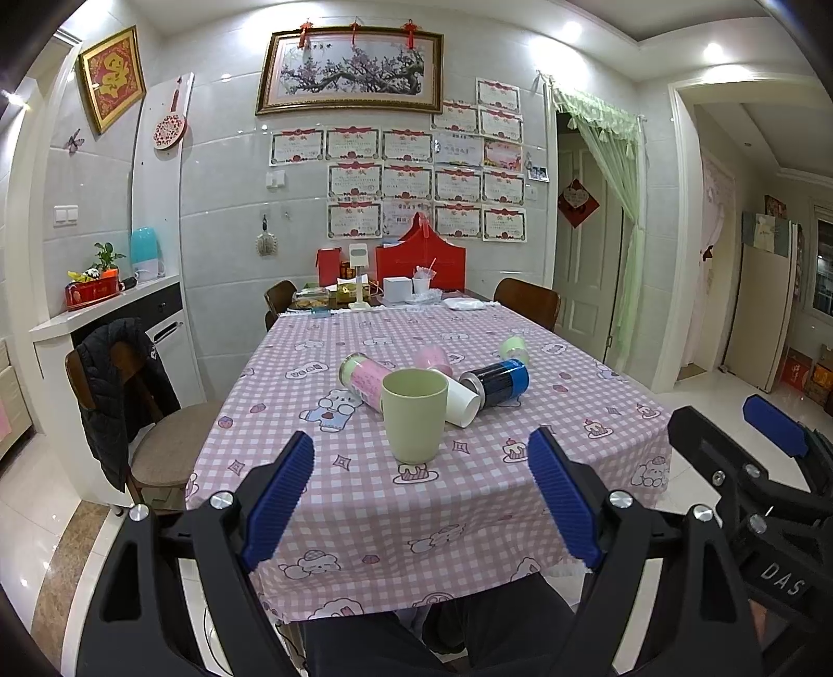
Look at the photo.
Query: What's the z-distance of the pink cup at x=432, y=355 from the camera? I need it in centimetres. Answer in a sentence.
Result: The distance from the camera to the pink cup at x=432, y=355 is 59.1 cm.
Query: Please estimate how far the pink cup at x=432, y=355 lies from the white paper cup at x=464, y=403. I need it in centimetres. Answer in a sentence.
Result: The distance separating the pink cup at x=432, y=355 and the white paper cup at x=464, y=403 is roughly 16.1 cm.
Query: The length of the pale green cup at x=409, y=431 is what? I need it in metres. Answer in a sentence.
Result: Lengthwise, the pale green cup at x=409, y=431 comes in at around 0.120 m.
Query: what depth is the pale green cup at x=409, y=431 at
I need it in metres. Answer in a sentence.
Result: The depth of the pale green cup at x=409, y=431 is 0.361 m.
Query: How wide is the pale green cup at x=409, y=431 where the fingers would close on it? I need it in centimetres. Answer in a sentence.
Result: The width across the pale green cup at x=409, y=431 works out to 7.3 cm.
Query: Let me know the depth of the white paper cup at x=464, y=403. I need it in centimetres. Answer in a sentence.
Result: The white paper cup at x=464, y=403 appears at a camera distance of 44.8 cm.
